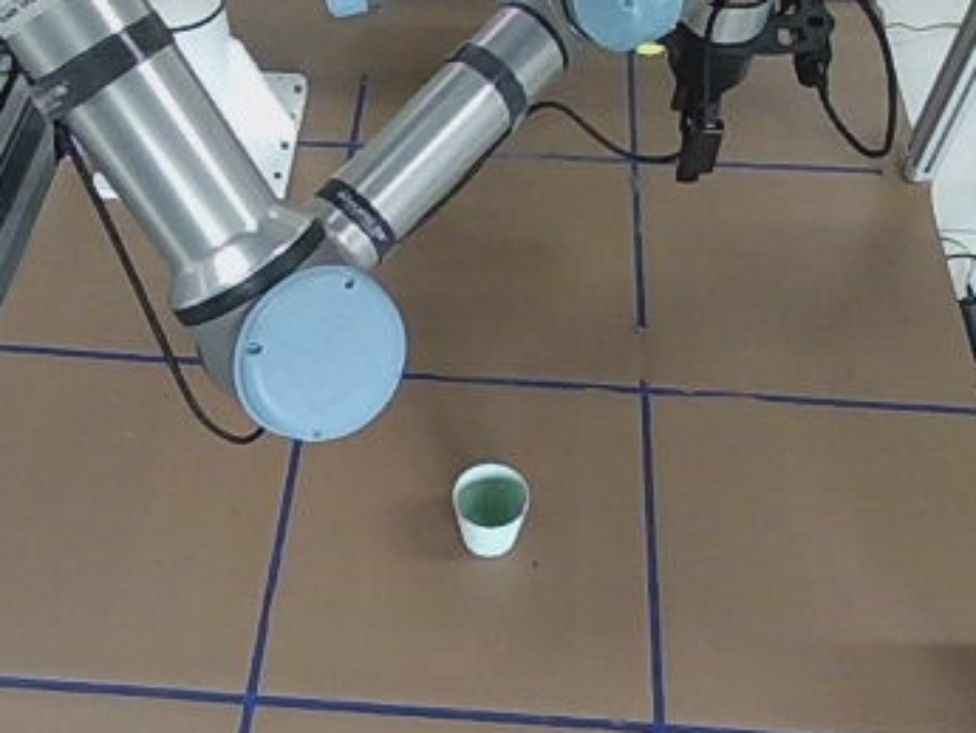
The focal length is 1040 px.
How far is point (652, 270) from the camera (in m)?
1.35
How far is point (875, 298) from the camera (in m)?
1.32
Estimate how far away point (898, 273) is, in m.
1.35
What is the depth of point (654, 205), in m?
1.41
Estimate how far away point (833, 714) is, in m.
1.02
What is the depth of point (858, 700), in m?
1.03
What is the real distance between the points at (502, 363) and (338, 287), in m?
0.62
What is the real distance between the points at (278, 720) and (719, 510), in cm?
51.8
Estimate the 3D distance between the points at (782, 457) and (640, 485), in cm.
17.0
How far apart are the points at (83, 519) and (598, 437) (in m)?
0.58
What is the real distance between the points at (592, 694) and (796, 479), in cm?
34.9
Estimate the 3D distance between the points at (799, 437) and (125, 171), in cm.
84.2
